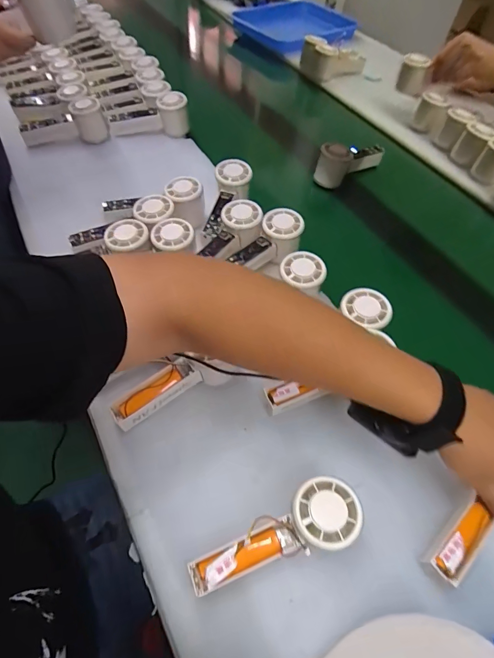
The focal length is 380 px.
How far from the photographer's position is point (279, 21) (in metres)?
1.22

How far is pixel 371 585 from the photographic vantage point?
32.6cm

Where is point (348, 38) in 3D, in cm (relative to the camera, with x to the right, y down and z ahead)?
(29.2, -84.5, 113.3)

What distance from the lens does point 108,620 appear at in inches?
16.45

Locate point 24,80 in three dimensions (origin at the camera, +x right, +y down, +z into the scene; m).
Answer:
(-0.460, -0.507, 0.773)

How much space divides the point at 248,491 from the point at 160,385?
142 mm

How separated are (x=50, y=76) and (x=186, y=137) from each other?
1.002 ft

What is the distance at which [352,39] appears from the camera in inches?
44.45

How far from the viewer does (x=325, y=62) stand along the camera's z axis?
0.95 metres

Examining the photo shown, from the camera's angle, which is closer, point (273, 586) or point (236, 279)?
point (236, 279)

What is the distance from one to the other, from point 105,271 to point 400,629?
0.34 meters

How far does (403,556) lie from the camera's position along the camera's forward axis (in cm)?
35.8

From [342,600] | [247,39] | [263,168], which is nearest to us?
[342,600]

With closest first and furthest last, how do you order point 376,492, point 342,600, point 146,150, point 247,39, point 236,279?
point 236,279 < point 342,600 < point 376,492 < point 146,150 < point 247,39

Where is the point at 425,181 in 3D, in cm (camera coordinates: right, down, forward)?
(38.1, -31.4, 83.1)

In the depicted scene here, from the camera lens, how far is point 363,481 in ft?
1.29

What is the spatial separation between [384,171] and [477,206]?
0.721 feet

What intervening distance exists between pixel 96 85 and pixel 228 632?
942mm

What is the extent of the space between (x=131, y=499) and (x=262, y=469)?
0.13 metres

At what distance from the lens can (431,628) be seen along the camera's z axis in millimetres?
278

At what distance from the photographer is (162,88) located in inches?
29.14

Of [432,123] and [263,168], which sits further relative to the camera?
[263,168]

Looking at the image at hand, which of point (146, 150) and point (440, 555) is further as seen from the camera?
point (146, 150)
